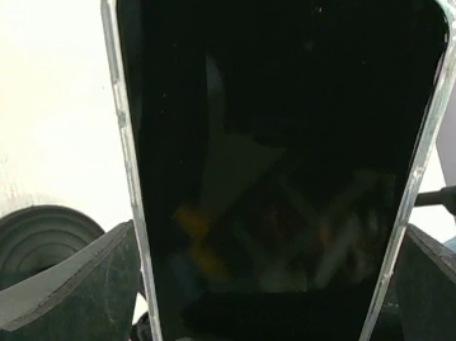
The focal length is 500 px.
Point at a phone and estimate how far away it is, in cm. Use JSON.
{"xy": [285, 74], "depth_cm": 10.4}
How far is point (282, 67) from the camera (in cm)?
10.3
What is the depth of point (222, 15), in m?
0.10
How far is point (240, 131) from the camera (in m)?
0.12
